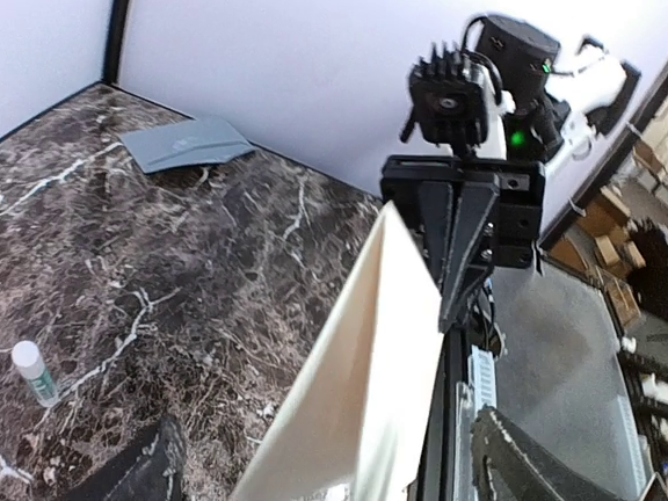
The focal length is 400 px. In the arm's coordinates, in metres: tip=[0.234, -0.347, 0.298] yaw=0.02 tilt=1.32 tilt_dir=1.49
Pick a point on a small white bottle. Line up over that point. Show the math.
Small white bottle: at (33, 371)
Where the gripper would land: below the picture
Gap right in the picture ~ -0.162 m
Gap up in the picture ~ 0.075 m
Picture right, in the arm's axes = (cos(yaw), sin(yaw)) = (cos(0.02), sin(0.02)) = (1.000, 0.020)
Picture up, in the arm's axes = (-sin(yaw), cos(yaw)) = (-0.020, 1.000)
Move = gap right * picture right + gap up * picture up = -0.162 * (1.000, 0.020) + 0.075 * (-0.020, 1.000) = (-0.164, 0.072) m
Goal = tip + move = (0.234, -0.347) + (-0.164, 0.072) = (0.070, -0.275) m
Distance to move = sqrt((-0.164)**2 + 0.072**2) = 0.179 m
Lined up to begin with (within 0.02 m)? 0.179 >= 0.02, so no
